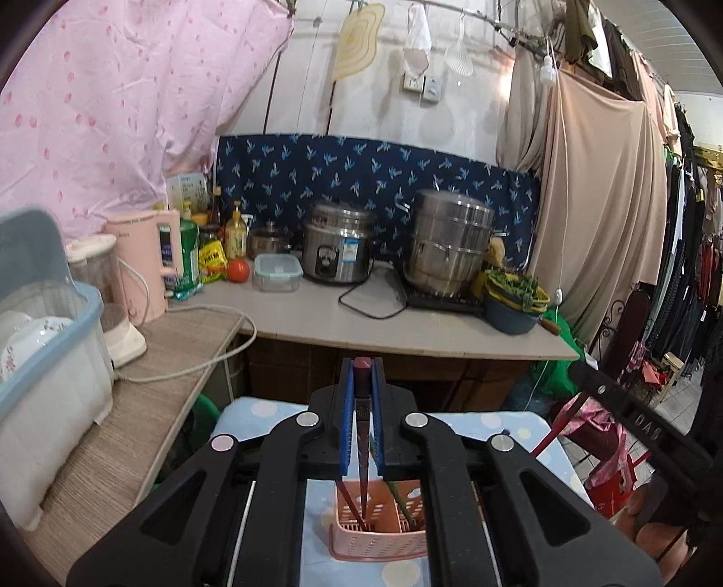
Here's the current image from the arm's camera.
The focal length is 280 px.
Could you estimate how much farther the dark blue leaf-print cloth at (361, 171) is from the camera than the tall tiered steel steamer at (447, 239)? [cm] -> 24 cm.
Tell me which of the rounder steel rice cooker at (339, 249) and the spot at pixel (541, 265) sits nearer to the lens. -> The rounder steel rice cooker at (339, 249).
Estimate the distance between the camera and the spot at pixel (489, 90). [cm] -> 99 cm.
Given 50 cm, is the spot at pixel (582, 308) nearer the camera than that? Yes or no? -> No.
Which one is deeper in the image, the spot at pixel (290, 355) or the spot at pixel (392, 239)? -> The spot at pixel (392, 239).
What's the range from the camera to the spot at pixel (554, 251)? [cm] -> 100 cm.
How far back from the lens is the spot at pixel (336, 171)? [cm] -> 104 cm.
